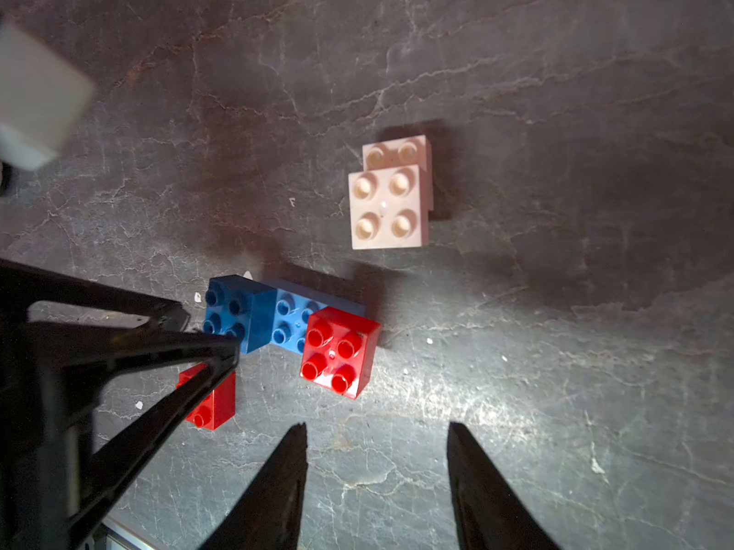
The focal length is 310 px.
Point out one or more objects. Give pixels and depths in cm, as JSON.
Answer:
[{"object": "red brick", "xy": [340, 352], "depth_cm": 14.3}]

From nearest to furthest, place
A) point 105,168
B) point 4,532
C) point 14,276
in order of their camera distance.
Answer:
point 4,532 < point 14,276 < point 105,168

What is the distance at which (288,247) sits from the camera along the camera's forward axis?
19.7 cm

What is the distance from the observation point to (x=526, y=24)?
138 millimetres

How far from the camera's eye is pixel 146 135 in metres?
0.230

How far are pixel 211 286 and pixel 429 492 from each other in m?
0.165

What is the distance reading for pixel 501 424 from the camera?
162mm

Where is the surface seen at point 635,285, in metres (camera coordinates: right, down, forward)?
(0.120, 0.004, 0.135)

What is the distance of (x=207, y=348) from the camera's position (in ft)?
0.442

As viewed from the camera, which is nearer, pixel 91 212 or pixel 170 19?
pixel 170 19

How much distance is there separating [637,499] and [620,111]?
16.6 cm

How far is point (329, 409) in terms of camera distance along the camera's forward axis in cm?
19.9

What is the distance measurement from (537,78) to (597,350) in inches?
4.77

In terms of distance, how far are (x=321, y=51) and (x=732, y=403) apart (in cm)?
25.2

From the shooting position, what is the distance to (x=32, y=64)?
0.262ft

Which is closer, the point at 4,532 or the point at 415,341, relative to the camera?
the point at 4,532

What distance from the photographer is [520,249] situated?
15.0 cm

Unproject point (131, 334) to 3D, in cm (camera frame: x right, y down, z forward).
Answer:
(-8.0, 1.9, 10.8)
